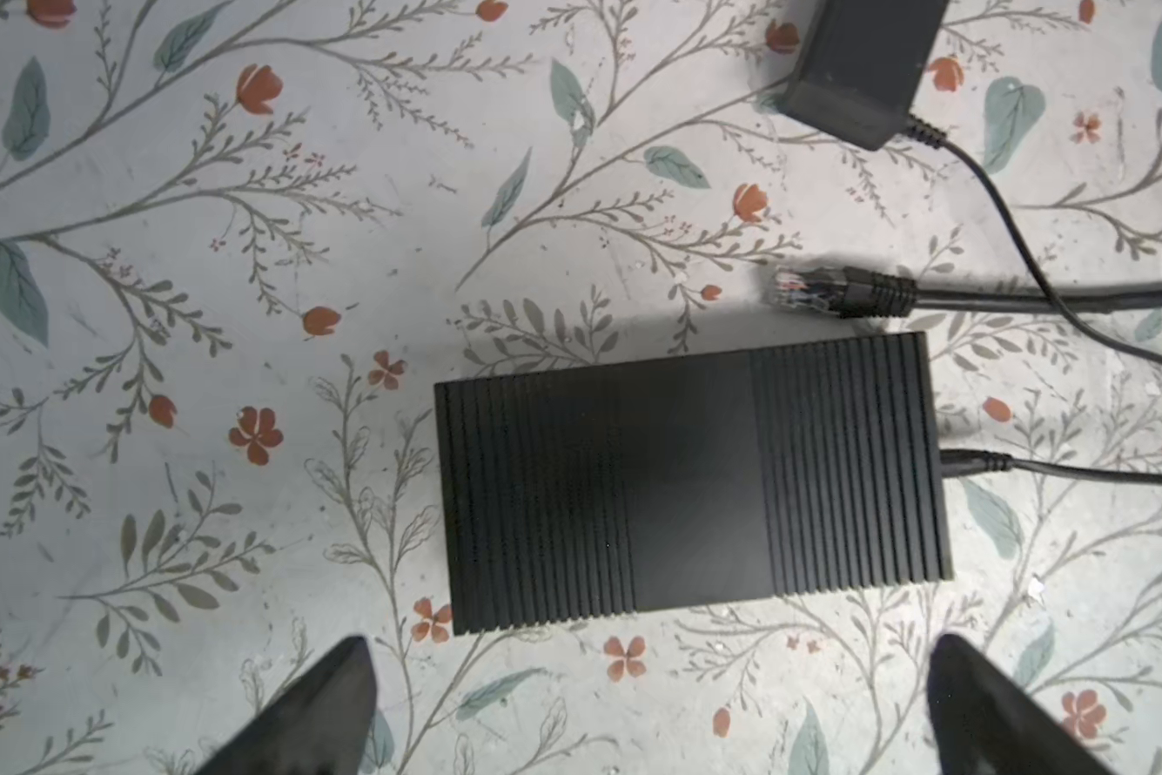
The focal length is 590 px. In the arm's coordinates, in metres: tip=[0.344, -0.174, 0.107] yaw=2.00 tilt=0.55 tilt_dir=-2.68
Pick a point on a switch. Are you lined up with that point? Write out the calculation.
Switch: at (691, 481)
Going straight down, the gripper lands at: (649, 548)
Offset right in the image ≈ 0.012 m
Offset up in the image ≈ 0.017 m
Image right, in the arm's axes = (cos(yaw), sin(yaw)) = (cos(2.00), sin(2.00)) = (-0.416, 0.909)
Image up, in the arm's axes = (-sin(yaw), cos(yaw)) = (-0.909, -0.416)
Move = offset right × image right + offset up × image up = 0.012 × (-0.416, 0.909) + 0.017 × (-0.909, -0.416) = (-0.020, 0.004) m
New position = tip + move = (0.344, -0.174) + (-0.020, 0.004) = (0.324, -0.170) m
Distance to move = √((-0.020)² + 0.004²) = 0.02040 m
Lined up (within 0.02 m)? 0.02040 ≥ 0.02, so no
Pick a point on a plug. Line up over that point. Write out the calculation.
Plug: at (804, 289)
Going straight down, the gripper lands at: (649, 548)
Offset right in the image ≈ 0.049 m
Offset up in the image ≈ 0.070 m
Image right, in the arm's axes = (cos(yaw), sin(yaw)) = (cos(2.00), sin(2.00)) = (-0.416, 0.909)
Image up, in the arm's axes = (-sin(yaw), cos(yaw)) = (-0.909, -0.416)
Move = offset right × image right + offset up × image up = 0.049 × (-0.416, 0.909) + 0.070 × (-0.909, -0.416) = (-0.084, 0.015) m
New position = tip + move = (0.344, -0.174) + (-0.084, 0.015) = (0.260, -0.159) m
Distance to move = √((-0.084)² + 0.015²) = 0.085 m
Lined up before moving (within 0.02 m)? 0.085 ≥ 0.02, so no
